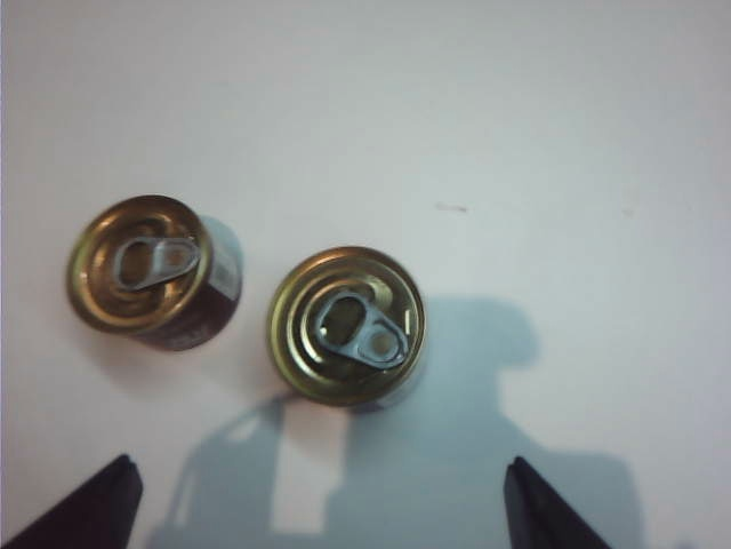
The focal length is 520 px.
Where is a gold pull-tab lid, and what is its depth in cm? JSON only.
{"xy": [149, 262], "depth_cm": 19.5}
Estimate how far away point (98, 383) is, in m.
0.220
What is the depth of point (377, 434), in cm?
19.6
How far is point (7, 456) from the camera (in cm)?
21.5
